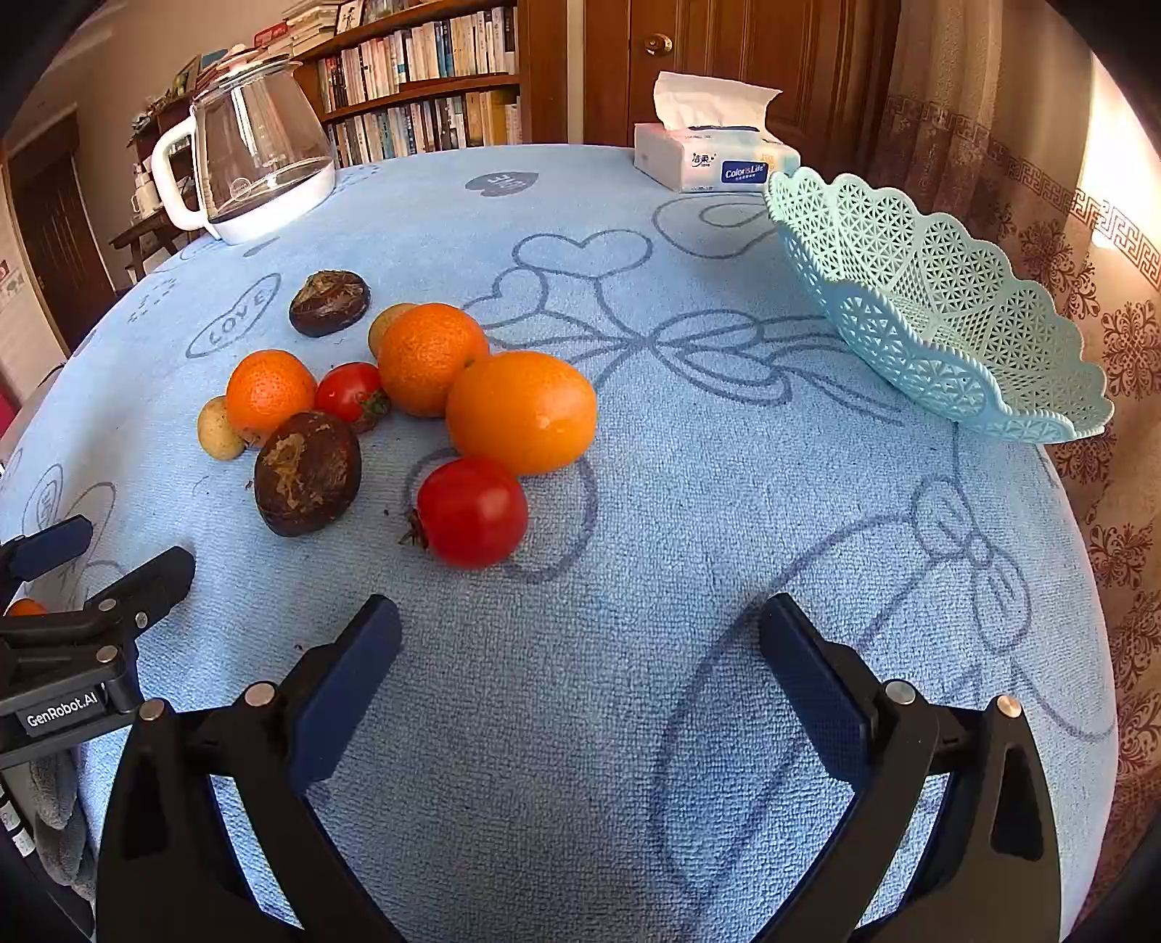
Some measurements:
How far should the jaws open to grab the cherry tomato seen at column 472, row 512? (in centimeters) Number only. 2.9
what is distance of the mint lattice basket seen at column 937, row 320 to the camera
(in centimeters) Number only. 19.4
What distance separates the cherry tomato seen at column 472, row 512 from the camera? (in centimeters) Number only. 10.4
